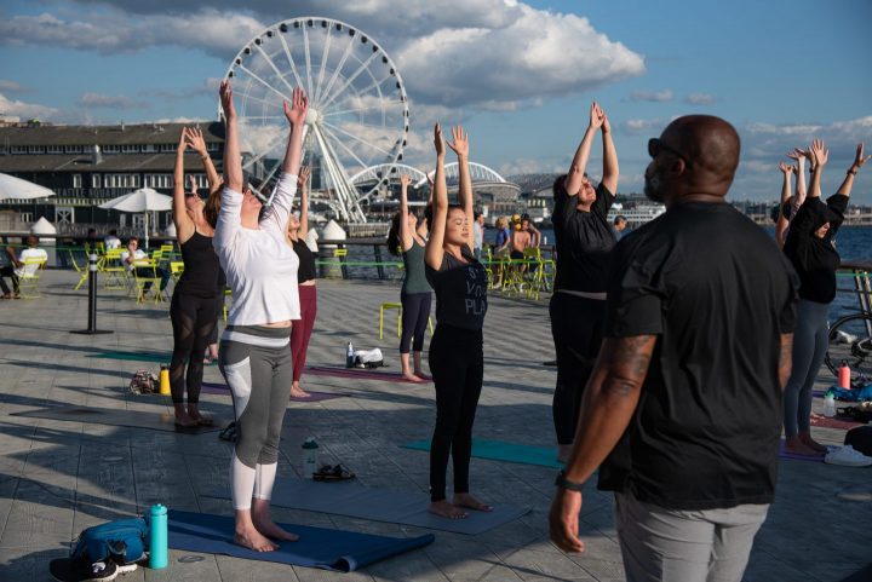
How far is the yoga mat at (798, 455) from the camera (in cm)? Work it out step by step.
Opposite edges: (779, 445), (823, 461)
Actual size ≈ 32.6 cm
Size in pixels = √((823 − 779)² + (461 − 445)²) = 47 px
Focal length ≈ 1030 px
Depth = focal length × actual size / size in pixels = 1030 × 32.6 / 47 = 714.4 cm
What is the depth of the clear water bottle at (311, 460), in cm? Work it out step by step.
Opposite edges: (309, 437), (312, 478)
Actual size ≈ 26.7 cm
Size in pixels = √((312 − 309)² + (478 − 437)²) = 41 px
Depth = focal length × actual size / size in pixels = 1030 × 26.7 / 41 = 670.8 cm
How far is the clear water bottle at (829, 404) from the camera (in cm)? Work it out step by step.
Opposite edges: (829, 391), (829, 417)
Actual size ≈ 23.0 cm
Size in pixels = 417 − 391 = 26 px
Depth = focal length × actual size / size in pixels = 1030 × 23.0 / 26 = 911.2 cm
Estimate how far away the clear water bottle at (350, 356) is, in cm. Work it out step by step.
Opposite edges: (350, 342), (349, 367)
Actual size ≈ 30.3 cm
Size in pixels = √((350 − 349)² + (367 − 342)²) = 25 px
Depth = focal length × actual size / size in pixels = 1030 × 30.3 / 25 = 1248.4 cm
